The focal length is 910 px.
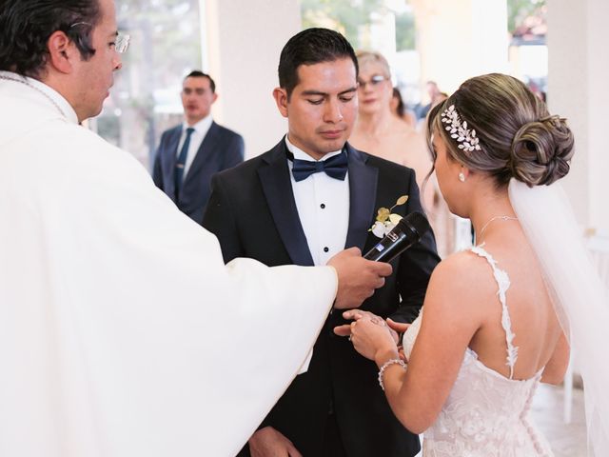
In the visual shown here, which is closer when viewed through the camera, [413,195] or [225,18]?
[413,195]

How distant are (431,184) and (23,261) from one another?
4.71m

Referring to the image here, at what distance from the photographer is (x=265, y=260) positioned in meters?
2.68

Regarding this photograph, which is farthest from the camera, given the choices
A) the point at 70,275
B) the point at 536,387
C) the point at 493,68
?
the point at 493,68

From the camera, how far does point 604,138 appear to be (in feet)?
19.5

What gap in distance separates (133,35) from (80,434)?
8.83m

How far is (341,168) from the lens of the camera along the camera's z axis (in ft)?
9.13

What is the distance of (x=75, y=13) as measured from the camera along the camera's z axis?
2.14 meters

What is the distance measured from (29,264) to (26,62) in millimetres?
497

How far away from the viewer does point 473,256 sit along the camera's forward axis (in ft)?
7.16

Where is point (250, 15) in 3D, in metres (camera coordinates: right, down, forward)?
(-0.39, -1.56, 6.64)

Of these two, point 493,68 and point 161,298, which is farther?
point 493,68

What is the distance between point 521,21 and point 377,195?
916 cm

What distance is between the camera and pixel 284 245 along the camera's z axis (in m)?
2.67

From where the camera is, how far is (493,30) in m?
11.6

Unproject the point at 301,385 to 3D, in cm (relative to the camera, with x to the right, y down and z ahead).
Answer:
(-1, 46, 265)

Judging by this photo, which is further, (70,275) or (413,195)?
(413,195)

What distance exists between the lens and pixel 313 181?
2.79 metres

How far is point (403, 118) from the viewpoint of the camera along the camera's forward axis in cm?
844

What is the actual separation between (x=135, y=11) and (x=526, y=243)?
865 centimetres

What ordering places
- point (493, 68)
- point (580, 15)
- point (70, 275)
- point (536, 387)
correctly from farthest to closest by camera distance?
1. point (493, 68)
2. point (580, 15)
3. point (536, 387)
4. point (70, 275)

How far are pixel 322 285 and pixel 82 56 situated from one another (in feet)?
2.66

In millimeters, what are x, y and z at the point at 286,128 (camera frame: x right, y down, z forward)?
(-130, -741, 6699)
